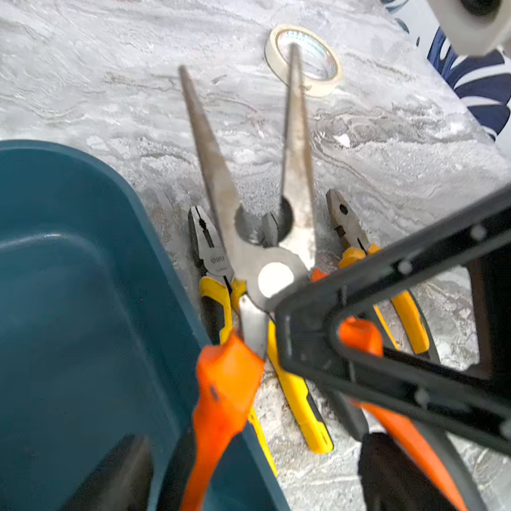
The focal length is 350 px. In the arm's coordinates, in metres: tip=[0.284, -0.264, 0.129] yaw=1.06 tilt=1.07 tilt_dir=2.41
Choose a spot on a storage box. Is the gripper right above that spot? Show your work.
Storage box: pixel (7, 290)
Going straight down, the gripper lands at: (176, 471)
Error right in the picture: about -0.104 m
Error up in the picture: about 0.081 m
Picture right, in the arm's axes = (cos(yaw), sin(yaw)) = (cos(1.06), sin(1.06)) = (0.489, 0.872)
Picture up, in the arm's axes = (-sin(yaw), cos(yaw)) = (-0.872, 0.489)
Move = error right * picture right + error up * picture up = -0.104 * (0.489, 0.872) + 0.081 * (-0.872, 0.489) = (-0.121, -0.051) m
Target = tip + move = (0.284, -0.264) + (-0.121, -0.051) = (0.163, -0.315) m
Length of the move = sqrt((-0.121)^2 + (-0.051)^2) = 0.131 m
Lined up (within 0.02 m)? 0.131 >= 0.02, so no
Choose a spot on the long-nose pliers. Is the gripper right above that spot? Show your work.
Long-nose pliers: pixel (269, 277)
Going straight down, the gripper lands at: (176, 471)
Error right in the picture: about -0.003 m
Error up in the picture: about 0.042 m
Picture right, in the arm's axes = (cos(yaw), sin(yaw)) = (cos(1.06), sin(1.06)) = (0.489, 0.872)
Picture up, in the arm's axes = (-sin(yaw), cos(yaw)) = (-0.872, 0.489)
Move = error right * picture right + error up * picture up = -0.003 * (0.489, 0.872) + 0.042 * (-0.872, 0.489) = (-0.038, 0.018) m
Target = tip + move = (0.284, -0.264) + (-0.038, 0.018) = (0.246, -0.246) m
Length of the move = sqrt((-0.038)^2 + 0.018^2) = 0.042 m
Lined up (within 0.02 m)? 0.042 >= 0.02, so no
